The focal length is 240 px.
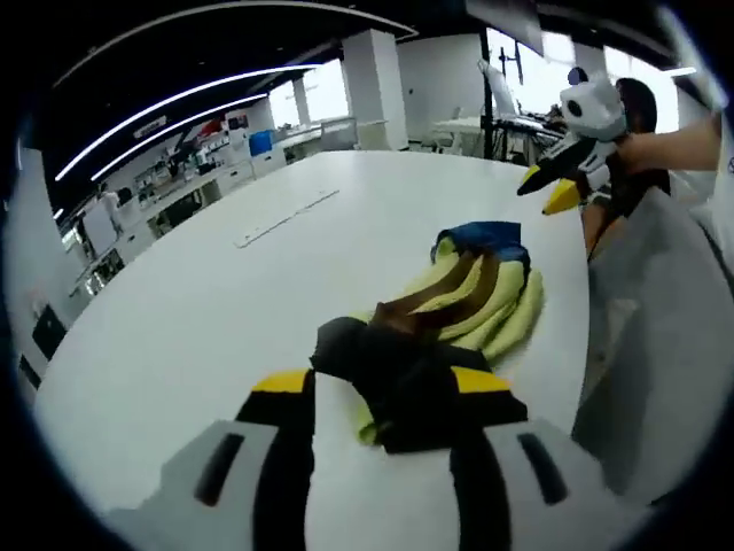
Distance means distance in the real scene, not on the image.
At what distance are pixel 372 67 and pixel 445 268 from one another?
475.4cm

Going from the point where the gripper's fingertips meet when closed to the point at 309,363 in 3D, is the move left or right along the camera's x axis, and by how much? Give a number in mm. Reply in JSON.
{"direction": "left", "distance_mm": 66}

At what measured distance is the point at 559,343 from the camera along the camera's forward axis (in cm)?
18.7

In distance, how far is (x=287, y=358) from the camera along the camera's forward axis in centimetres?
22.7

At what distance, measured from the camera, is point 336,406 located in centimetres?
18.2

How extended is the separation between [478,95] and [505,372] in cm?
539.4

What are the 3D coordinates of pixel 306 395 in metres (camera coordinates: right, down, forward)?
(-0.029, 0.051, 0.085)

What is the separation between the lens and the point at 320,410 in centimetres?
18.0

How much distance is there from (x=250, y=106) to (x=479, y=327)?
844.0cm

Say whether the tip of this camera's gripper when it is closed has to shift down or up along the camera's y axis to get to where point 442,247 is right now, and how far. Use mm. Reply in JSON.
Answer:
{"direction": "up", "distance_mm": 77}

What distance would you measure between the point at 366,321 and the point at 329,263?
159 millimetres

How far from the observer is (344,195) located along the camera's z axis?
574 millimetres

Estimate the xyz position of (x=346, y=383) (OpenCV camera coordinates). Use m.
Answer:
(-0.028, 0.102, 0.199)

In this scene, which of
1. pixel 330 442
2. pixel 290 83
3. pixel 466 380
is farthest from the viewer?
pixel 290 83

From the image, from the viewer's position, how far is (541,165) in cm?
21.2

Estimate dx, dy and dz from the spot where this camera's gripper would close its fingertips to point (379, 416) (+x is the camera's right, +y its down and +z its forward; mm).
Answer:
(3, 54, 26)

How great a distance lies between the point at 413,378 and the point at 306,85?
7.320 metres

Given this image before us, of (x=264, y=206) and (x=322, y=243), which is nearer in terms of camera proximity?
(x=322, y=243)

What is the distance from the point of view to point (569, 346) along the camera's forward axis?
0.181 meters

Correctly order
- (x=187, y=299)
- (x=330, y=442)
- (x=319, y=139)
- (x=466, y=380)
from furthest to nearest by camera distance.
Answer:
(x=319, y=139), (x=187, y=299), (x=330, y=442), (x=466, y=380)

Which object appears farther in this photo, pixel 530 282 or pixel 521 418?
pixel 530 282

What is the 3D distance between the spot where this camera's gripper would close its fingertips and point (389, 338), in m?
0.049

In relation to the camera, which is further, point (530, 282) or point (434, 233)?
point (434, 233)

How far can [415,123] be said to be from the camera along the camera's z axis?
4.765 m

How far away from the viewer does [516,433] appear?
5.7 centimetres

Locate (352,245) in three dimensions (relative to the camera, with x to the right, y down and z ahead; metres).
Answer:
(-0.040, -0.040, 0.382)

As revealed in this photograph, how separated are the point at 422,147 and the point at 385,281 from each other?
498.0 centimetres
